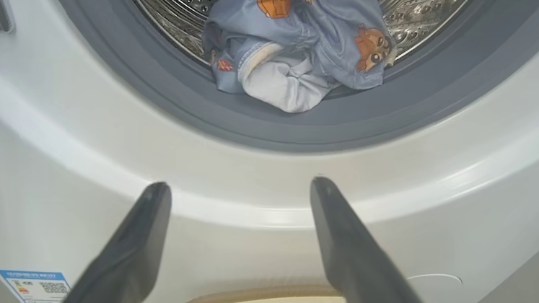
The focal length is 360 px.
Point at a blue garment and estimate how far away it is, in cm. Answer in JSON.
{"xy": [296, 37], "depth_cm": 28.4}
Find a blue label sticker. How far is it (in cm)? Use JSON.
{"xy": [40, 288], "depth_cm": 38.1}
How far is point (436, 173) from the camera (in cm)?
30.4
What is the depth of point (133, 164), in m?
0.283
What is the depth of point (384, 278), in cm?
6.7
